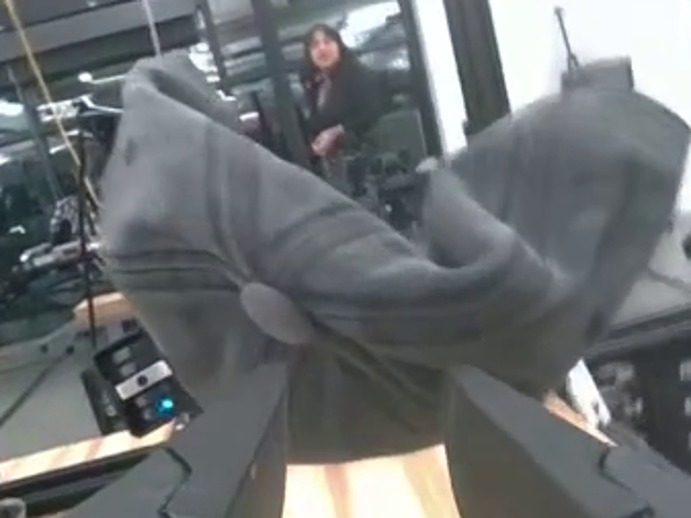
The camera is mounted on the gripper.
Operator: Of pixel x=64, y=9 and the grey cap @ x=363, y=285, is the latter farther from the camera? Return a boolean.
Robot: False
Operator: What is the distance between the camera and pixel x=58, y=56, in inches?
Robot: Around 175.6 in.
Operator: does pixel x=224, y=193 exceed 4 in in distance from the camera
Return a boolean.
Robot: True
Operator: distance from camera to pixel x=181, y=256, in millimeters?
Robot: Around 170 mm.
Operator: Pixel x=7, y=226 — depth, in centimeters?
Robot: Around 455.7 cm.
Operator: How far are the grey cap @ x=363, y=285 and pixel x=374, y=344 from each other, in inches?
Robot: Around 0.5 in.
